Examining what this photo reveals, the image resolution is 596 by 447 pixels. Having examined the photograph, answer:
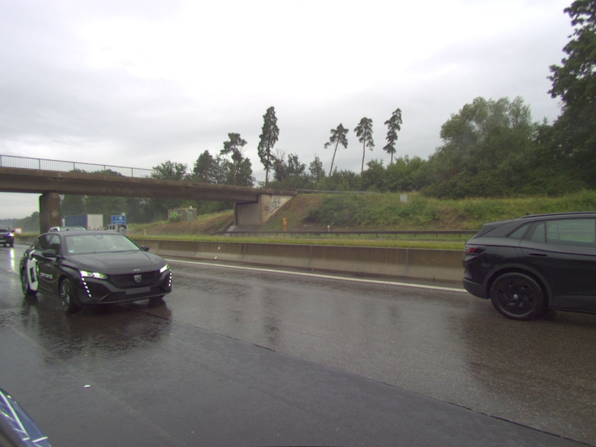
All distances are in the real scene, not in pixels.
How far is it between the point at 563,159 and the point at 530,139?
430 centimetres

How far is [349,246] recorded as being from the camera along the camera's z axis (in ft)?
38.1

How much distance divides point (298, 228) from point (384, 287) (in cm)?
3797

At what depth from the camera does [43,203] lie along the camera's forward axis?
117 feet

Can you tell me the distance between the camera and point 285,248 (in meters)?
13.4

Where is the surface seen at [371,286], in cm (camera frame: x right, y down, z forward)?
(215, 179, 1087)

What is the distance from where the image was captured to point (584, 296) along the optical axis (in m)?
5.03

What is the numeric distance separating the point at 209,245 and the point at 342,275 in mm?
7510

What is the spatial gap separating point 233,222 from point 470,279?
5109cm

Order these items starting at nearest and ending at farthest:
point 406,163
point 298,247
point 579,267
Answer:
point 579,267 < point 298,247 < point 406,163

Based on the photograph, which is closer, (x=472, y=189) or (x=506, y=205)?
(x=506, y=205)

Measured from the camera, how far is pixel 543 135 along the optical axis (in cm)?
4074

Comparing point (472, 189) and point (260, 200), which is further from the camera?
point (260, 200)

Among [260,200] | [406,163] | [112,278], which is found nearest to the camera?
[112,278]

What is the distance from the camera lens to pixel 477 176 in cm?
4270

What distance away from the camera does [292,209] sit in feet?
172

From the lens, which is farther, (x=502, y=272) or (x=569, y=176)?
(x=569, y=176)

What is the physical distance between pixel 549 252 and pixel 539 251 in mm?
129

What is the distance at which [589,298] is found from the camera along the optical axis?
197 inches

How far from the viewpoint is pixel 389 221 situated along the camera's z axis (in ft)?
131

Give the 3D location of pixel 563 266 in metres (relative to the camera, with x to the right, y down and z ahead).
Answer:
(3.74, 0.59, 5.19)

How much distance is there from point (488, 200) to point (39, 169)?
4049 cm

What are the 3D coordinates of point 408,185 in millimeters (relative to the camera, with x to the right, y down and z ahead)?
(21633, -7266, 72185)
